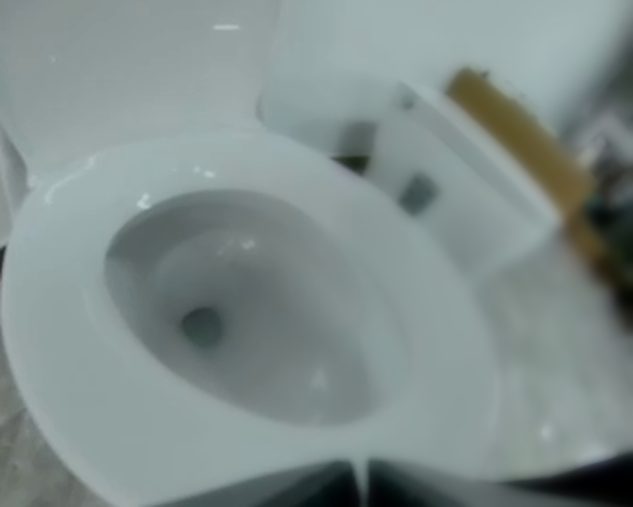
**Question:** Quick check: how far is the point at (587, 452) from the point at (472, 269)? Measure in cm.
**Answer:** 106.2 centimetres

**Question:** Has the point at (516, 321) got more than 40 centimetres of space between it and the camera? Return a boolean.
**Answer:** true

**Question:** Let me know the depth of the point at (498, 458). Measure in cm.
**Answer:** 53.8 centimetres

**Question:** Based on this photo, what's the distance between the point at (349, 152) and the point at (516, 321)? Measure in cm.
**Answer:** 106.7 centimetres

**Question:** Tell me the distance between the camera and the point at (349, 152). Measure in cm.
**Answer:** 118.9 centimetres

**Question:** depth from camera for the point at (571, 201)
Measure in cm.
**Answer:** 86.1 centimetres

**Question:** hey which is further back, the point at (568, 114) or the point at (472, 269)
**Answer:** the point at (568, 114)

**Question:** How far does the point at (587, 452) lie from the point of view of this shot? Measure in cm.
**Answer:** 60.7 centimetres

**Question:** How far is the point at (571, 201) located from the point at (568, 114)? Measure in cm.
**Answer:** 304.6 centimetres

